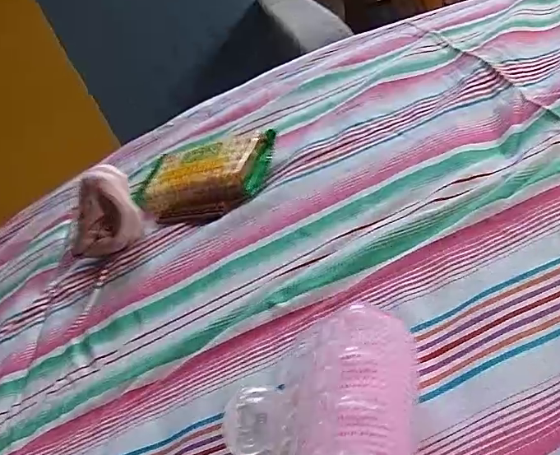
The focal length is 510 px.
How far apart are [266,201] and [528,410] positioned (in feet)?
0.648

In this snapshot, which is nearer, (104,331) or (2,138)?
(104,331)

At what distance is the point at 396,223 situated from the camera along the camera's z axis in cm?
23.8

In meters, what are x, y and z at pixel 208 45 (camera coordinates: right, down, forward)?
(-0.138, -0.360, 0.942)

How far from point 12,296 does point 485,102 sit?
0.378 metres

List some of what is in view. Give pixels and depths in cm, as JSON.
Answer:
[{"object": "roller", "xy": [356, 415], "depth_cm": 13.3}, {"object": "sock", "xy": [104, 210], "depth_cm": 32.2}]

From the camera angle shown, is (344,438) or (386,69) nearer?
(344,438)

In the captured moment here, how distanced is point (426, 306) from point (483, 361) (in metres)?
0.037

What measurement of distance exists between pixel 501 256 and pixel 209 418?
0.455 ft

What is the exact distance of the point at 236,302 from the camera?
0.806 feet

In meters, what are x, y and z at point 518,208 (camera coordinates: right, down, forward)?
(0.108, -0.013, 0.214)

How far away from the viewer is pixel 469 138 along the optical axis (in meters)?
0.270

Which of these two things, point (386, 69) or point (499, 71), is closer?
point (499, 71)

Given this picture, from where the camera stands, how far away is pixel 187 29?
925 mm

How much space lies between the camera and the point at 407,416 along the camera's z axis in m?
0.140

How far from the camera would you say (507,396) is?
0.483 ft

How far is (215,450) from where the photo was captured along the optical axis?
0.592ft

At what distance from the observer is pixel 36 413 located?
9.84 inches
